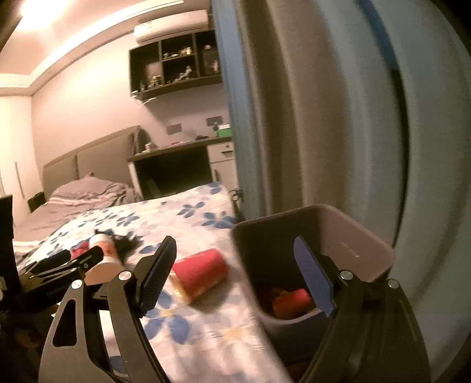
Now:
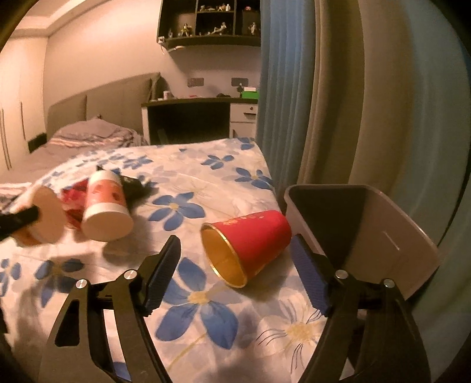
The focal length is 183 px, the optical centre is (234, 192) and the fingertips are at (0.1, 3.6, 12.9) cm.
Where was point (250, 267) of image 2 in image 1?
[190, 290]
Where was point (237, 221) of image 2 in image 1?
[184, 260]
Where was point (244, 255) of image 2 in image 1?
[184, 282]
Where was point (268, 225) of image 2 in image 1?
[205, 260]
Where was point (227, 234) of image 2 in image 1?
[173, 270]
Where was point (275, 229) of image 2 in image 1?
[209, 264]
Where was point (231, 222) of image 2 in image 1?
[179, 262]
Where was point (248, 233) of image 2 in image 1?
[189, 268]
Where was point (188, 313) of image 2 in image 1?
[159, 323]
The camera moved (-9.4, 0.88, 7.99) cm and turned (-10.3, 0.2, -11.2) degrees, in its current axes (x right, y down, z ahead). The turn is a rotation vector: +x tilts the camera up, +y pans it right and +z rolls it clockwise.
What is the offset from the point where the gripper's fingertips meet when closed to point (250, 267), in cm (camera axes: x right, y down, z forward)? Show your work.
In image 1: (190, 290)
Lens distortion: too large to triangulate
Depth by eye: about 15.2 cm
Right of the camera: about 1.4 cm
Down from the camera: about 6.6 cm
From the fingertips = (right, down, depth) - fingertips = (1.4, 6.6, 15.2) - (0.1, 3.6, 12.9) = (1.3, 3.0, 2.3) cm
Between the fingers? no
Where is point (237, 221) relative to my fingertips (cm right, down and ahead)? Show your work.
In image 1: (184, 260)
Lens distortion: too large to triangulate
Depth by eye: about 18.6 cm
Right of the camera = (x - centre x) * depth / focal length = (237 - 234) * 18.6 / 183 = 0.3 cm
Down from the camera = (y - centre y) * depth / focal length = (221 - 192) * 18.6 / 183 = 2.9 cm
From the fingertips = (right, down, depth) - fingertips = (0.3, 2.9, 18.6) - (0.1, 3.6, 12.9) = (0.2, -0.7, 5.7) cm
Between the fingers? no
